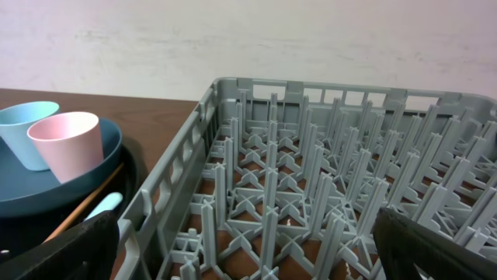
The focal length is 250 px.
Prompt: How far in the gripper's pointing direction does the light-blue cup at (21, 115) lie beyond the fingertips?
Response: 10.3in

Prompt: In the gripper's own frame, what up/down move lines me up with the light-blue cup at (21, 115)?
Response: 1.8in down

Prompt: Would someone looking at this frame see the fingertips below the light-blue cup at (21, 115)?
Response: yes

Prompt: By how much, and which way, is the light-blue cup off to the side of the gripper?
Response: 12.6in left

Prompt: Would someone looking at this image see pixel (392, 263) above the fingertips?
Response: no

